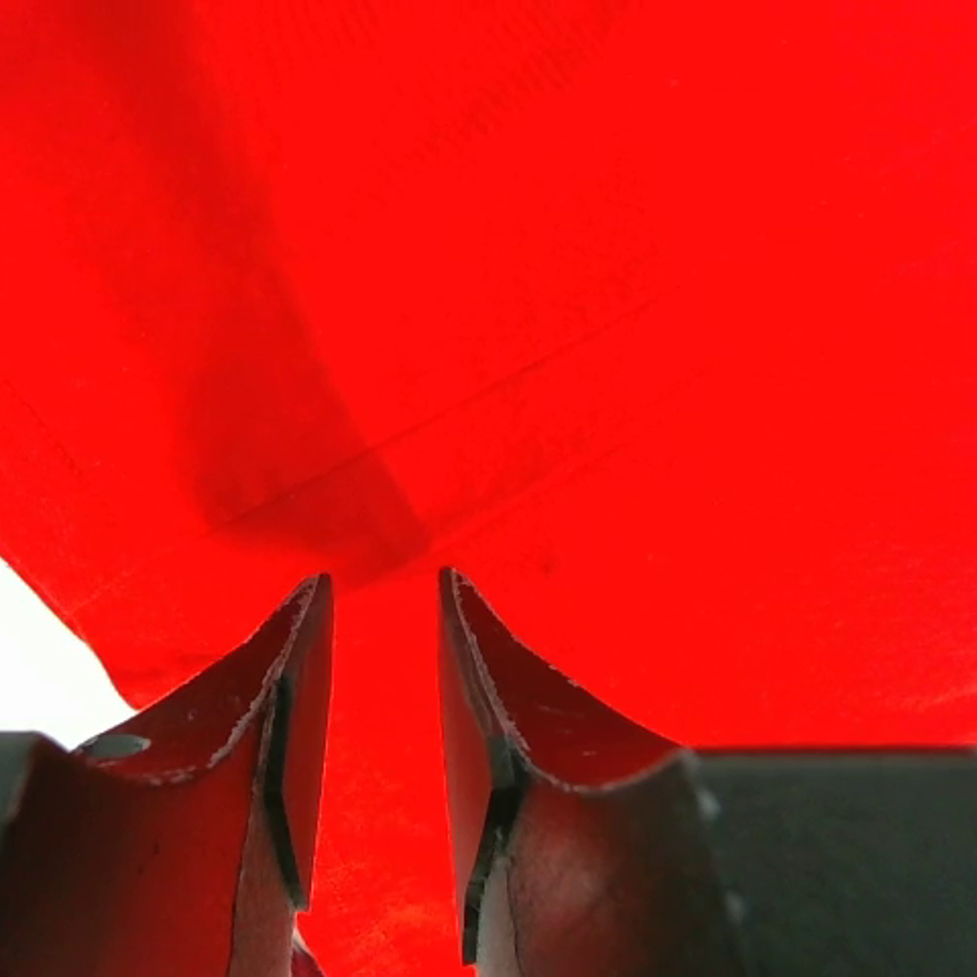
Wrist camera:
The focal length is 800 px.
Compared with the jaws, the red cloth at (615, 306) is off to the right.
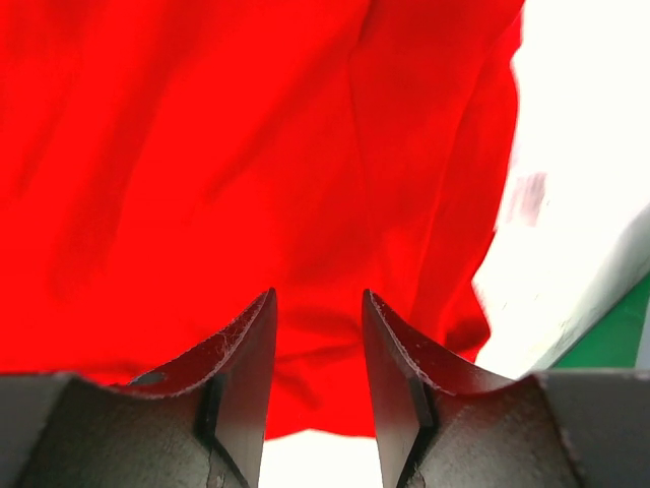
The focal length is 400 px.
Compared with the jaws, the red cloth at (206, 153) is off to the left.
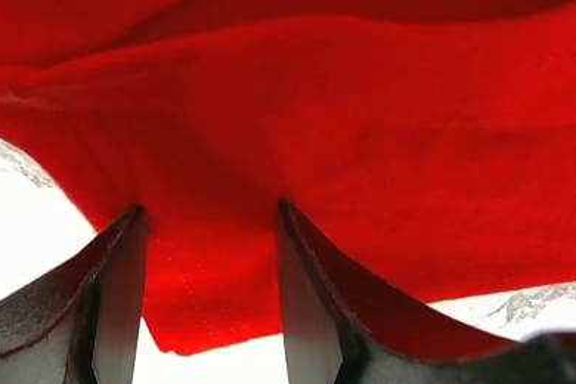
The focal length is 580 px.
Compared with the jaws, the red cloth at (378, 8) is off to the right.
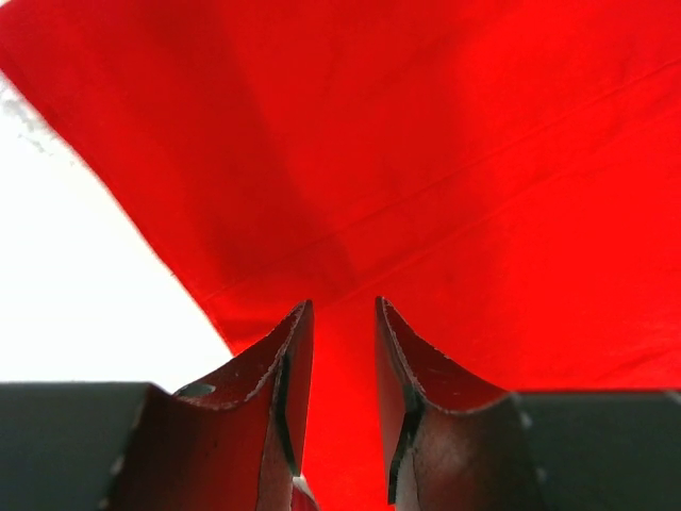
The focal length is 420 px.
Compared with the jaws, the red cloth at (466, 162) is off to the right.
